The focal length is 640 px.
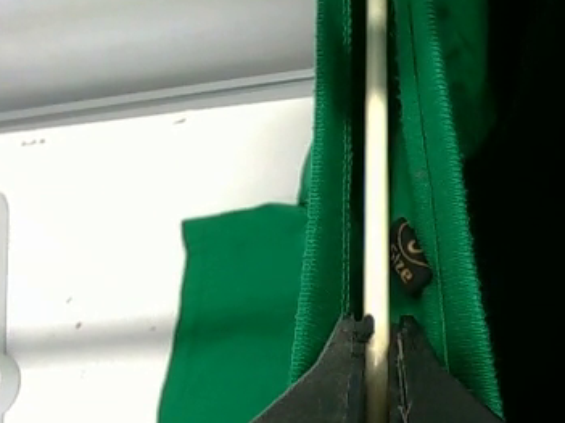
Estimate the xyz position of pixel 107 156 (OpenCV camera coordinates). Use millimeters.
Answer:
(-169, -53, 657)

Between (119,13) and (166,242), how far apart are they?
21.8 cm

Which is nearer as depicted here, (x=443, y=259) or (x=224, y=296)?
(x=443, y=259)

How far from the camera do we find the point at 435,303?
12.9 cm

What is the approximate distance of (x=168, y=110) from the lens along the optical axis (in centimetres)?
67.1

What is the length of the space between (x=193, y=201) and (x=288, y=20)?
19.8cm

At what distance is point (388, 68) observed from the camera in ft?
0.478

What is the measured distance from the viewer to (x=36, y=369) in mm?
592

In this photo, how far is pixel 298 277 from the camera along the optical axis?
562mm

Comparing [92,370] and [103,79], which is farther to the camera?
[103,79]

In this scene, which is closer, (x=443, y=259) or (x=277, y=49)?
(x=443, y=259)

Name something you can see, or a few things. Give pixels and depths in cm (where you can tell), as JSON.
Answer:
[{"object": "hanger", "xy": [371, 79]}, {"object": "green t-shirt", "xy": [239, 322], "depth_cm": 56.1}]

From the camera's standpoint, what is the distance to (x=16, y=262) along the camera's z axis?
2.089 ft

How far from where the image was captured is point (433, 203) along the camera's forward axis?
0.424ft

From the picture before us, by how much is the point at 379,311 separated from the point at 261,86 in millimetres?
559

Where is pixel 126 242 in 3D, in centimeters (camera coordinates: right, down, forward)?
(-14.2, 2.9, 61.7)

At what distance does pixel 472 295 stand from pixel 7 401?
55.4 centimetres

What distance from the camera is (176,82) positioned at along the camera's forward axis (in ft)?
2.338
